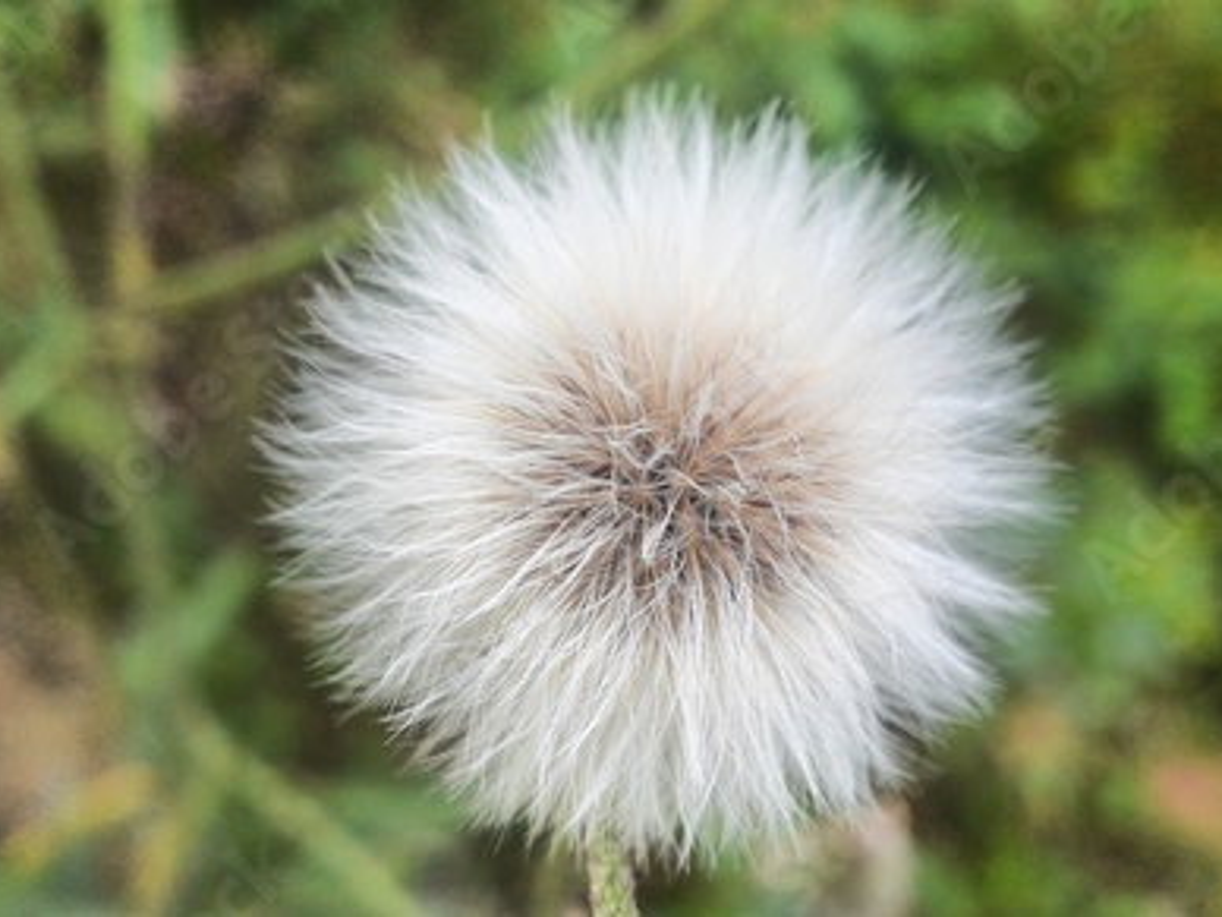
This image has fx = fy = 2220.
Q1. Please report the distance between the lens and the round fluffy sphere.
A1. Approximately 8.6 cm.

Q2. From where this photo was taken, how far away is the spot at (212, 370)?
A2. About 12.8 cm.

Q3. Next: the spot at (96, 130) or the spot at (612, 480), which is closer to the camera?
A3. That's the spot at (612, 480).

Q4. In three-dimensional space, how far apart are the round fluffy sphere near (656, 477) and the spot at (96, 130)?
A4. Best guess: 5.6 cm.

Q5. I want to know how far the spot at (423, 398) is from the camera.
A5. It's roughly 8.6 cm from the lens.

